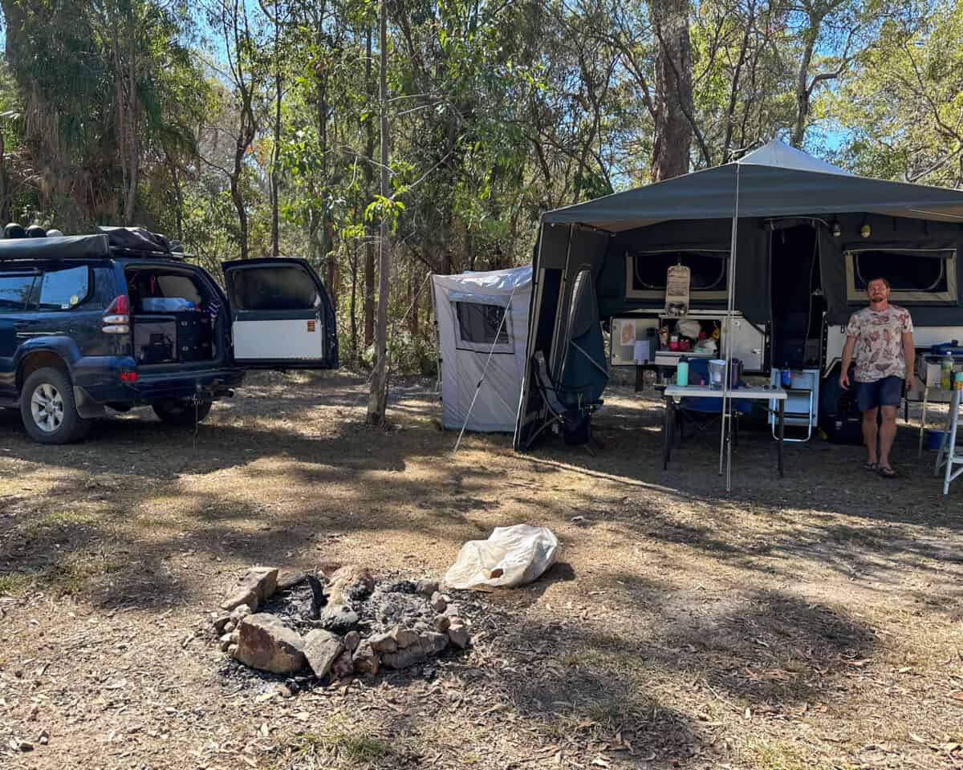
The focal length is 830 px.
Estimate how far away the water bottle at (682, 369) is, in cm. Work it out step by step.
Opposite edges: (682, 356), (682, 386)
Actual span ≈ 27.0 cm
Span in the image = 386 - 356 = 30 px
Depth = focal length · actual span / span in the image = 830 · 27.0 / 30 = 747.0 cm
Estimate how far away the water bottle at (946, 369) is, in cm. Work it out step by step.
Opposite edges: (948, 352), (945, 389)
Actual span ≈ 31.7 cm
Span in the image = √((948 - 945)² + (389 - 352)²) = 37 px
Depth = focal length · actual span / span in the image = 830 · 31.7 / 37 = 711.1 cm
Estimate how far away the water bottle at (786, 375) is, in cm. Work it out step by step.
Opposite edges: (785, 364), (786, 389)
Actual span ≈ 25.3 cm
Span in the image = √((786 - 785)² + (389 - 364)²) = 25 px
Depth = focal length · actual span / span in the image = 830 · 25.3 / 25 = 840.0 cm
